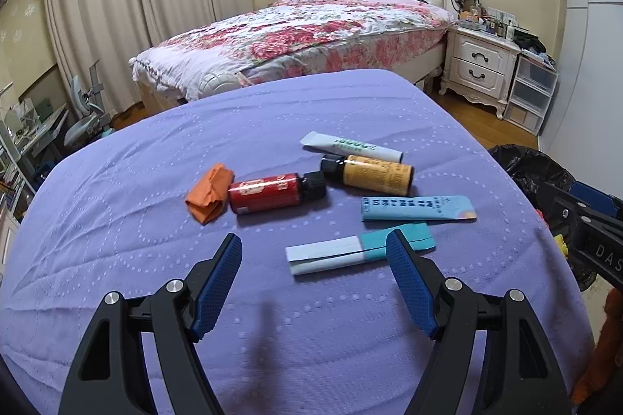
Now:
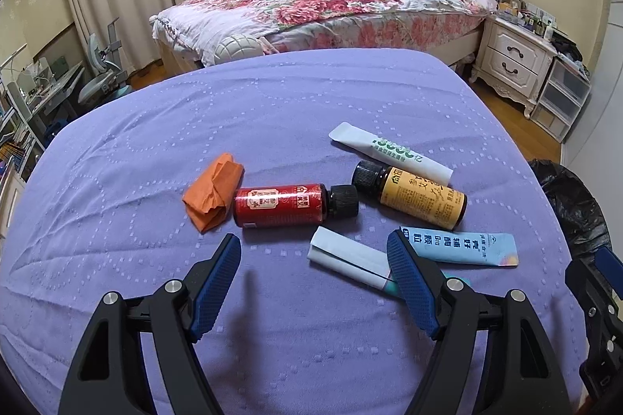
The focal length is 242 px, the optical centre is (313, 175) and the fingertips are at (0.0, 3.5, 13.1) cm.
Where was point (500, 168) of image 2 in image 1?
[450, 148]
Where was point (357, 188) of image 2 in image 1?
[324, 174]
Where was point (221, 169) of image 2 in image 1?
[216, 173]
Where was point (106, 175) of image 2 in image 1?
[111, 194]
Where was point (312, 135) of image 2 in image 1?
[287, 144]
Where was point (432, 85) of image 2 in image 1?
[387, 94]
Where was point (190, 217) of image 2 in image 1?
[192, 214]
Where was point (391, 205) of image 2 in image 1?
[353, 184]
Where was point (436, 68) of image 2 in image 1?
[392, 80]
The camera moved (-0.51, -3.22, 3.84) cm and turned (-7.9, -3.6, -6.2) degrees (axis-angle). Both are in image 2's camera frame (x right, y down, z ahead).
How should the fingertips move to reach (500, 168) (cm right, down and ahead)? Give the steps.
Same point in image 1: (450, 148)
Lens distortion: large, but it mostly cancels out here
With the camera's turn undone = (450, 148) rotated by (7.9, 3.6, 6.2) degrees = (478, 129)
Disparity in y = 129 - 168 = -39 px
Pixels from centre = 129 - 175 = -46 px
Depth = (focal length * move down - pixels from centre * move ahead) / disparity = (242 * (-3.22) - (-46) * 3.84) / (-39) = (-779.24 - (-176.64)) / (-39) = -602.6 / (-39) = 15.5 cm
Right of the camera ≈ 15.4 cm
Down from the camera ≈ -0.6 cm
From the fingertips = (right, down, depth) - fingertips = (15.4, -0.6, 15.5) - (0.0, 3.5, 13.1) = (15.4, -4.1, 2.4) cm
Between the fingers? no
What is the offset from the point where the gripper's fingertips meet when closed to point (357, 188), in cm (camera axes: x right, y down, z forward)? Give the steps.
Same point in image 1: (324, 174)
Lens distortion: small
With the camera's turn undone = (324, 174) rotated by (7.9, 3.6, 6.2) degrees = (341, 142)
Disparity in y = 142 - 188 = -46 px
Pixels from centre = 142 - 175 = -33 px
Depth = (focal length * move down - pixels from centre * move ahead) / disparity = (242 * (-3.22) - (-33) * 3.84) / (-46) = (-779.24 - (-126.72)) / (-46) = -652.52 / (-46) = 14.2 cm
Right of the camera = (x - centre x) * depth / focal length = (357 - 313) * 14.2 / 242 = 2.6 cm
Down from the camera = (y - centre y) * depth / focal length = (188 - 175) * 14.2 / 242 = 0.8 cm
From the fingertips = (right, down, depth) - fingertips = (2.6, 0.8, 14.2) - (0.0, 3.5, 13.1) = (2.6, -2.7, 1.1) cm
Between the fingers? no
